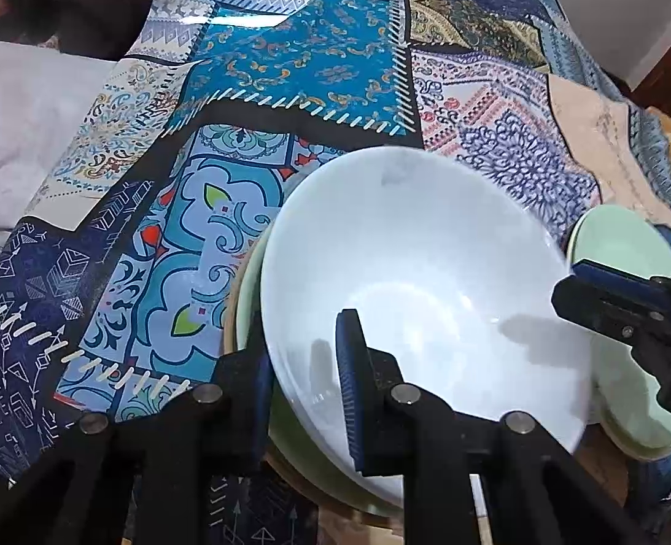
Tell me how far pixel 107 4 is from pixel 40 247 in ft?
1.150

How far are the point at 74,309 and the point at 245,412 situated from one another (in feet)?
0.481

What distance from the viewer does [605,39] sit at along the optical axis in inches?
55.28

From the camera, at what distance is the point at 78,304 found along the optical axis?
168 mm

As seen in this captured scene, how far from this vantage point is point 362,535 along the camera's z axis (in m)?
0.142

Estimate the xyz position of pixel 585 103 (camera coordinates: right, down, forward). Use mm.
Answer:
(305, -188, 344)

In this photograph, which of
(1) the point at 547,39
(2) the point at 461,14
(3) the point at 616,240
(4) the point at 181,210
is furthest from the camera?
(1) the point at 547,39

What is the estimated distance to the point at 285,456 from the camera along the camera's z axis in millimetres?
106

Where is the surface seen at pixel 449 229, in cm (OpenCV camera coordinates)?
(5.2, -1.9, 16.6)

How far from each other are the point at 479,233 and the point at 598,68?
621mm

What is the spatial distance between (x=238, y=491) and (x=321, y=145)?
20.9 cm

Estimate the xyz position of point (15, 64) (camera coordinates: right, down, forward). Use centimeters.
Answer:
(-42.1, -26.2, 30.4)

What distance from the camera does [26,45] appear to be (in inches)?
12.64

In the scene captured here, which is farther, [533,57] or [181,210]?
[533,57]

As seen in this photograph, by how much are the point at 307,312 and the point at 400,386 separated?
0.184 feet

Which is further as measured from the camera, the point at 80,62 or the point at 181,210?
the point at 80,62

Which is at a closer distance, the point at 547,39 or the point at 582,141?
the point at 582,141

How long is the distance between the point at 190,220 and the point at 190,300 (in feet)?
0.149

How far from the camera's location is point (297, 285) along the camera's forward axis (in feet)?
0.426

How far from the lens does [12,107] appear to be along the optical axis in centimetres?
30.7

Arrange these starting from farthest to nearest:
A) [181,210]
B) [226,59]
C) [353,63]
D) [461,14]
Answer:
[461,14] > [353,63] > [226,59] > [181,210]

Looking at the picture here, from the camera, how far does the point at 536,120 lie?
0.304 meters

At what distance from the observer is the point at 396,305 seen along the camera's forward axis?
15.7 centimetres
